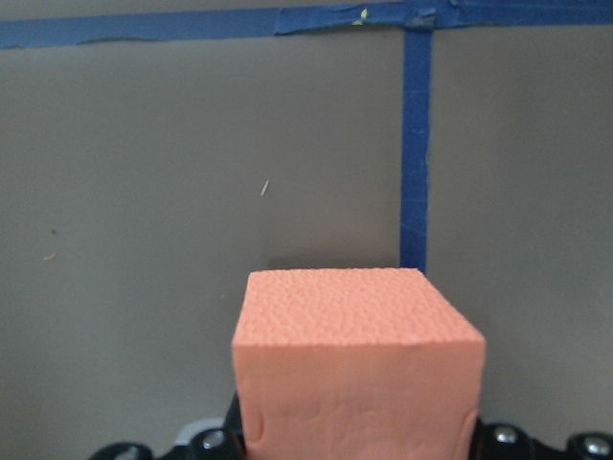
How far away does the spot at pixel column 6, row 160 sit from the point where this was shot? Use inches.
6.7 inches

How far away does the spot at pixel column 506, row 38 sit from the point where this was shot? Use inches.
6.1 inches

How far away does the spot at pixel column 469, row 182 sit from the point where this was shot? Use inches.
6.3 inches

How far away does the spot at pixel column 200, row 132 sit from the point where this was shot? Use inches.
6.5 inches

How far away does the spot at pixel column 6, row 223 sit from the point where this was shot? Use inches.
6.8 inches

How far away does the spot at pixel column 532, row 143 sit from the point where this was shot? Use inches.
6.2 inches

